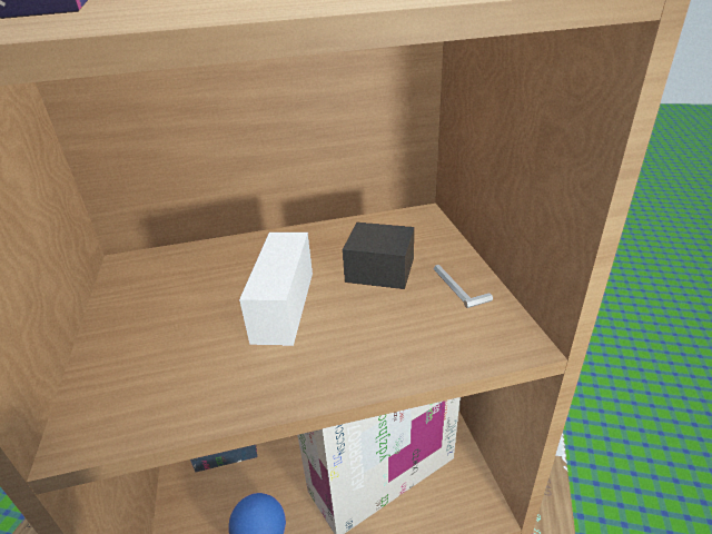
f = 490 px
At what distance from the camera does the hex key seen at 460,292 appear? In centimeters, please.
Roughly 43.4 centimetres.
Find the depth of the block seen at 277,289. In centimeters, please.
Roughly 38.3 centimetres.
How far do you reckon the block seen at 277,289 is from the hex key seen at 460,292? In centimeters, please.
Roughly 16.1 centimetres.
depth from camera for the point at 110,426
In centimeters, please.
Roughly 33.9 centimetres.
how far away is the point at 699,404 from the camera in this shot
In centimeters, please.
Roughly 167.2 centimetres.
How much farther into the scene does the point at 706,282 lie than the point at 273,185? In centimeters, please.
Roughly 169.4 centimetres.
